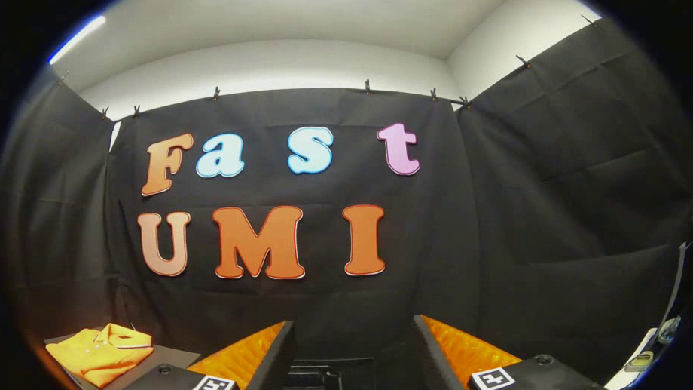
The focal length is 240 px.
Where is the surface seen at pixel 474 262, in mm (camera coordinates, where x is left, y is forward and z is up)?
(-580, 948, -339)

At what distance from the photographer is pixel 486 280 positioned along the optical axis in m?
0.891

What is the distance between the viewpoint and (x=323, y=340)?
79.1 cm

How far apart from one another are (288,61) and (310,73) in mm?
263

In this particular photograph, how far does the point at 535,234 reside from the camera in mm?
725

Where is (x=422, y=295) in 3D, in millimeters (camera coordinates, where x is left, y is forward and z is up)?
(-314, 885, -467)

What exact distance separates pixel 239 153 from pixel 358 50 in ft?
5.539

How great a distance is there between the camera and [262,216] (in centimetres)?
89.6

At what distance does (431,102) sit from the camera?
120.0 centimetres

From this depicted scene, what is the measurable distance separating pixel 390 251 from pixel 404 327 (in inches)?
14.96

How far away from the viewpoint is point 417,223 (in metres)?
0.969

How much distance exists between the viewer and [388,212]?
96.5cm

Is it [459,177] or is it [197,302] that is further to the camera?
[459,177]

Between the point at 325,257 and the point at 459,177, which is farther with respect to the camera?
the point at 459,177

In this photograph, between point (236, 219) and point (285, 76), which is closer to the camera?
point (236, 219)

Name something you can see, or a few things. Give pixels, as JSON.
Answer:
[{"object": "folded orange polo shirt", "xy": [101, 351]}]

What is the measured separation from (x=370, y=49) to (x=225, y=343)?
8.727ft

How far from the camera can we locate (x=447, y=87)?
74.96 inches
